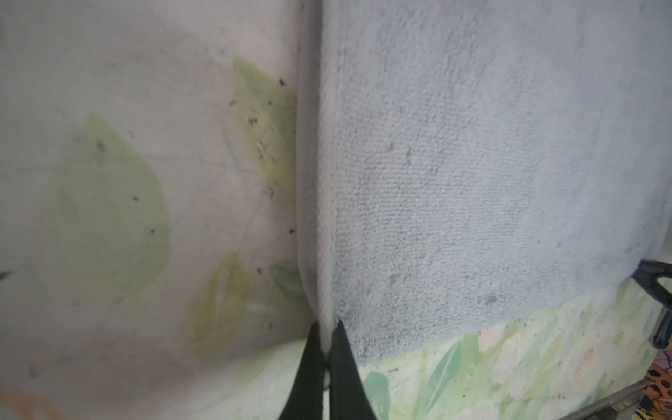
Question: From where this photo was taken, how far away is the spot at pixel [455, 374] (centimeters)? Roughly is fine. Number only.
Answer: 16

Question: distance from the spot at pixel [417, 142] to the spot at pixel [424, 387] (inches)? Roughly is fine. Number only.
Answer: 6

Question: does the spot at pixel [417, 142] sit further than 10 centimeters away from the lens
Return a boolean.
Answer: false

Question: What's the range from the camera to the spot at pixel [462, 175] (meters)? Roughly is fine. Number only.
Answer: 0.10

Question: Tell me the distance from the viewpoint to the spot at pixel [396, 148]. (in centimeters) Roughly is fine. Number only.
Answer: 8

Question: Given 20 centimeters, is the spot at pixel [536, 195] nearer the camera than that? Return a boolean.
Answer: true

